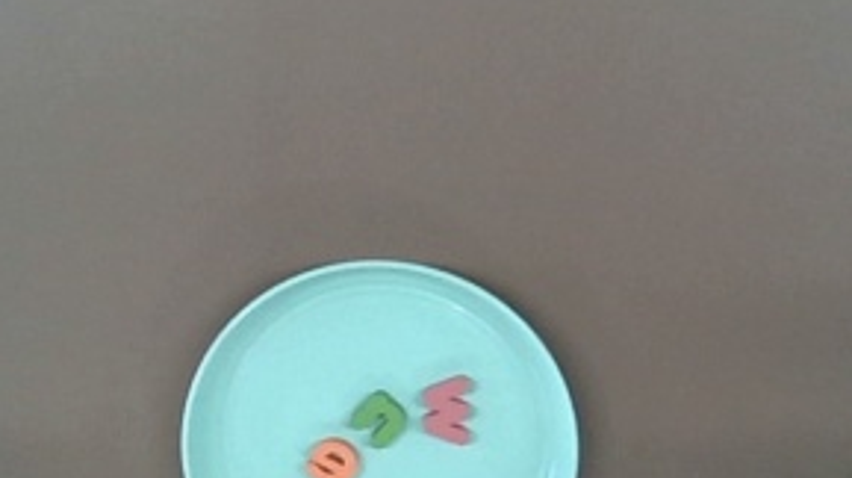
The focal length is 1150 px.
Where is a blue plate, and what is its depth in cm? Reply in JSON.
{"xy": [328, 382], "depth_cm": 58.3}
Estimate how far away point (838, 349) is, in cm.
57.4
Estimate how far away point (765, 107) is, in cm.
55.2
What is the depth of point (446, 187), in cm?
56.6
